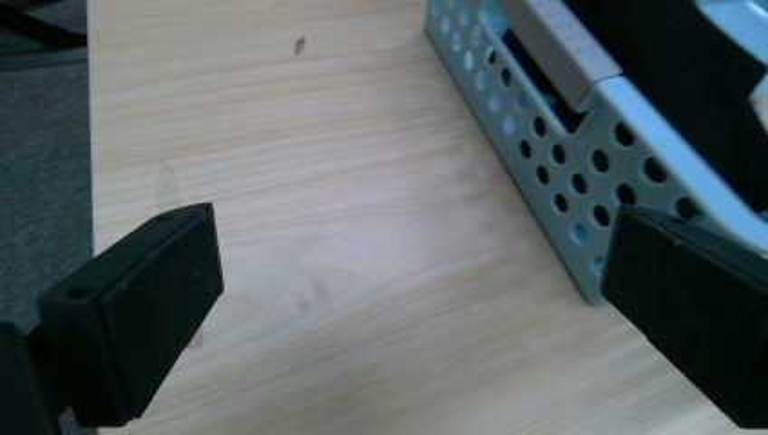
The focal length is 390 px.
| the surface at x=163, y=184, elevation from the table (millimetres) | 0 |
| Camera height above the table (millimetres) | 160 |
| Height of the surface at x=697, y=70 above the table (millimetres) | 49 |
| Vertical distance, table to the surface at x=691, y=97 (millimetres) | 46 |
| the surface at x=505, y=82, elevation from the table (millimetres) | 35 |
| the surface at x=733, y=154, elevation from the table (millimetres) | 42 |
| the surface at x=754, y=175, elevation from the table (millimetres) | 41 |
